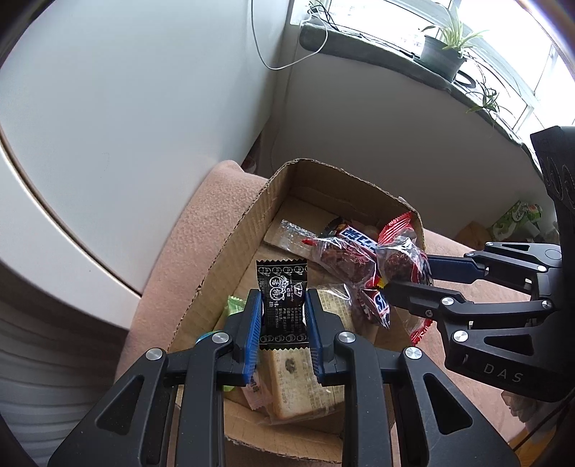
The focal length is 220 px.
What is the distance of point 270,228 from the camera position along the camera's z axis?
0.244 metres

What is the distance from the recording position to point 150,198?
18.3cm

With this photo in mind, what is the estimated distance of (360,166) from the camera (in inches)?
27.64

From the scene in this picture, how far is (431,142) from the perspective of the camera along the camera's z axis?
0.531 metres

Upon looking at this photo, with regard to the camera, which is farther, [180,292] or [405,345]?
[180,292]

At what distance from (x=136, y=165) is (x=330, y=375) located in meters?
0.194

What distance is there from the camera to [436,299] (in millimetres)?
96

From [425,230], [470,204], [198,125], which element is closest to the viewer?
[198,125]

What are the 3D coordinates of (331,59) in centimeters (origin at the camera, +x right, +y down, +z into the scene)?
(12.6, -46.5, 42.1)

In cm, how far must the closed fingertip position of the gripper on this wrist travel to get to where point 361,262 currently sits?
9.0

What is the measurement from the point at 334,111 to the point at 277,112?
0.174 metres

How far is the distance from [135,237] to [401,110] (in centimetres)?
67.6

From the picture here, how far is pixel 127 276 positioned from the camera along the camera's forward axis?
0.562 ft

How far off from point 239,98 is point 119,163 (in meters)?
0.273

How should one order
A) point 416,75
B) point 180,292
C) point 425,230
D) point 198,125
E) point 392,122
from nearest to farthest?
point 180,292 → point 198,125 → point 425,230 → point 416,75 → point 392,122

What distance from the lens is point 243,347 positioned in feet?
0.237

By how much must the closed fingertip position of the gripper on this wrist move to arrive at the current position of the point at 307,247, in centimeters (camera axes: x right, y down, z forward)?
(2.6, -2.5, 10.8)

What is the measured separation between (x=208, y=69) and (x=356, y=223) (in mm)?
261

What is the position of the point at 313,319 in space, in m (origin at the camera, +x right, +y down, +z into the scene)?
(0.014, 0.036, 0.093)

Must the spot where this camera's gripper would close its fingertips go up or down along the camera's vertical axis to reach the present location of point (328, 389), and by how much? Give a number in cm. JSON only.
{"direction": "down", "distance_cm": 7.9}

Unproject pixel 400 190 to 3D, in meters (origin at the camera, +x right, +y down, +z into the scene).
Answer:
(0.441, -0.180, 0.735)

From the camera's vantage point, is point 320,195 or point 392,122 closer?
point 320,195

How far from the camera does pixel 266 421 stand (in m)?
0.128

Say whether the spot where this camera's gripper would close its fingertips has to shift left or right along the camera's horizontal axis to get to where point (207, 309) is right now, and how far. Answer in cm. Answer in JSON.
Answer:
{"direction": "left", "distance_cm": 5.9}

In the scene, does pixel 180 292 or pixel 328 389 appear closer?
pixel 328 389

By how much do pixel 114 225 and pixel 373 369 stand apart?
0.191m

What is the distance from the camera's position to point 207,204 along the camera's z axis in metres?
0.256
